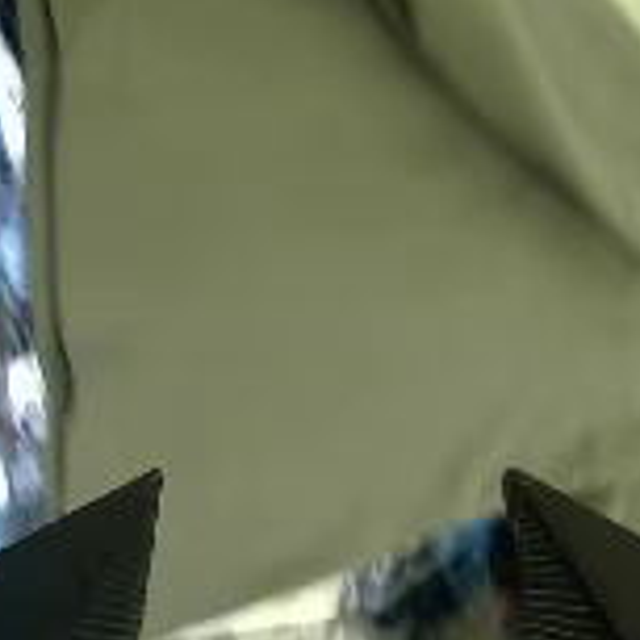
For this image, determine the depth of the spot at pixel (541,299). [inches]

19.5 in

For this image, determine the depth of the spot at pixel (353,173). [inches]

16.0 in

For this image, determine the depth of the spot at pixel (600,156). [inches]

18.2 in

For this image, determine the depth of the spot at pixel (491,190). [inches]

18.1 in

For this image, determine the depth of the spot at pixel (311,294). [inches]

15.9 in

